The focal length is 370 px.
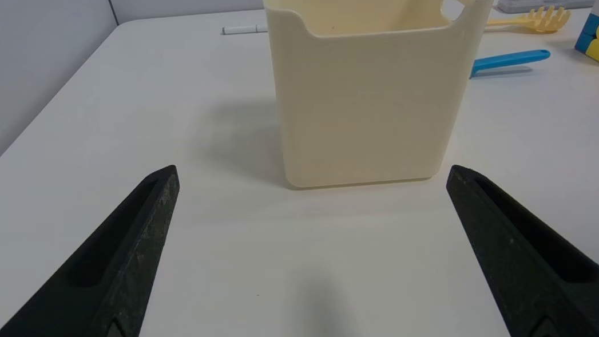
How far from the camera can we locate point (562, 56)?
0.41 metres

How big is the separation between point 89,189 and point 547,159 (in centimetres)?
35.2

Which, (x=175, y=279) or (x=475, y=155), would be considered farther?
(x=475, y=155)

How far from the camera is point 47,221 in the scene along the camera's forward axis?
10.08 inches

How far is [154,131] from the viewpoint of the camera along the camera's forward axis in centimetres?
33.9

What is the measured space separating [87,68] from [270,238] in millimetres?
378

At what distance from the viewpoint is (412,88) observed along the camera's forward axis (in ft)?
0.74

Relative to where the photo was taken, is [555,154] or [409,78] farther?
[555,154]

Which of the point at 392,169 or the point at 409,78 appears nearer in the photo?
the point at 409,78

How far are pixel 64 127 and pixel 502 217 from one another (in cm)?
38.8

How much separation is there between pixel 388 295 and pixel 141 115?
0.29m

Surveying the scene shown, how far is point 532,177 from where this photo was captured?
0.883 feet

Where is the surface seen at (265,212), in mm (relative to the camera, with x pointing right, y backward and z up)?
(-24, -254, -31)

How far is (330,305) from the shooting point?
0.20m

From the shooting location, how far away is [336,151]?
0.25m

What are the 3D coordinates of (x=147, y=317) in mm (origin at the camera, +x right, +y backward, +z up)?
(-84, -197, -83)

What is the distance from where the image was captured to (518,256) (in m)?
0.09

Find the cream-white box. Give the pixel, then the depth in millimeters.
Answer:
(369, 91), 223 millimeters
